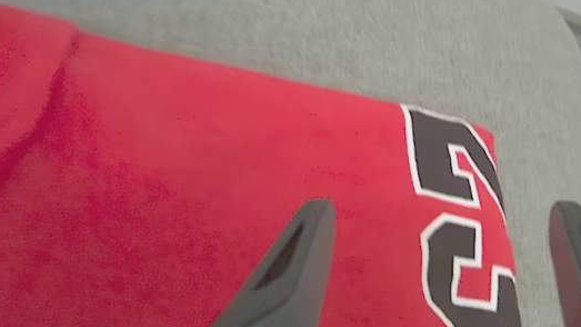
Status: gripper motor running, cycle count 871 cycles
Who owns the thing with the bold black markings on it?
I can't tell who owns it from a photo.

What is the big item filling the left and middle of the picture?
A piece of red fabric

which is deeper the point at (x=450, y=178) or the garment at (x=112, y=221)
The point at (x=450, y=178).

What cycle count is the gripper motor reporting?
The reported cycle count is 871 cycles.

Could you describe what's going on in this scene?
A red piece of fabric with black, white-edged markings lies on a grey surface that looks like woven cloth. Two dark grey gripper fingers reach in from the lower middle and the right edge. The view is close up and slightly blurry.

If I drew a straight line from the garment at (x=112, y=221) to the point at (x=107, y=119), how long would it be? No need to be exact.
3 centimetres.

